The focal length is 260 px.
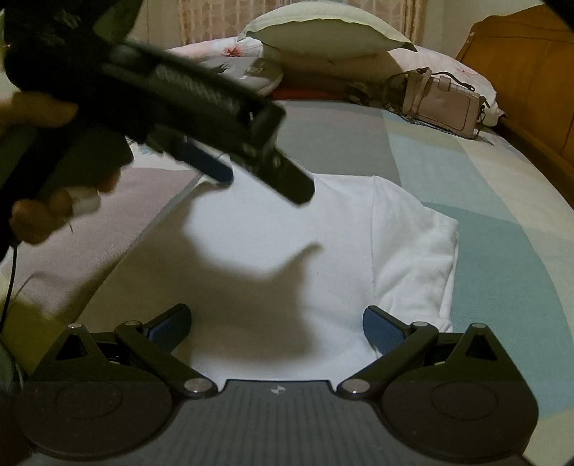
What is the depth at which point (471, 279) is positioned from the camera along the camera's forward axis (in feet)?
0.572

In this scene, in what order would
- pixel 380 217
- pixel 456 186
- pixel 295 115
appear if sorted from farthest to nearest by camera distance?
pixel 295 115 → pixel 456 186 → pixel 380 217

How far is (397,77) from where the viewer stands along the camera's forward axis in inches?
23.36

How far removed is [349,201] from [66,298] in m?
0.243

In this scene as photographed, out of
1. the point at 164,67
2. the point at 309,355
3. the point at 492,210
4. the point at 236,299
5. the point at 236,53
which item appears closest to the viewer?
the point at 164,67

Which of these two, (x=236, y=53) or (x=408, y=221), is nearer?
(x=408, y=221)

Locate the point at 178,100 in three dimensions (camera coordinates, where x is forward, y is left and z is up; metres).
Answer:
(0.078, 0.035, 0.050)

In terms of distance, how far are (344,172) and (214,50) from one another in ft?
2.434

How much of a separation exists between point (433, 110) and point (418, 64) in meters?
0.215

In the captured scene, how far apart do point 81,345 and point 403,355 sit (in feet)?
0.333

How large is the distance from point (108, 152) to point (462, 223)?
0.994ft

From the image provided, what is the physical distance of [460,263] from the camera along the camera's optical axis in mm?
188

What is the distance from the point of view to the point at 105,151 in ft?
0.349

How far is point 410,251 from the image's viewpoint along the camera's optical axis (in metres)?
0.175

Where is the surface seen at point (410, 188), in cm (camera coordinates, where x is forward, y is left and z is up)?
(28.1, -15.5, 6.8)

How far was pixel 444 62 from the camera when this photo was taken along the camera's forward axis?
0.582 m

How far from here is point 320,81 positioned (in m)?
0.676

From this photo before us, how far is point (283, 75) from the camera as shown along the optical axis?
2.253 ft

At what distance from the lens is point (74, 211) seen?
113 millimetres

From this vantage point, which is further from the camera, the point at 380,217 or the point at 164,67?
the point at 380,217

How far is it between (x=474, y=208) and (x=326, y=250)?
8.83 inches

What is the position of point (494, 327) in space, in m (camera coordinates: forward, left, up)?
(0.139, -0.156, -0.059)
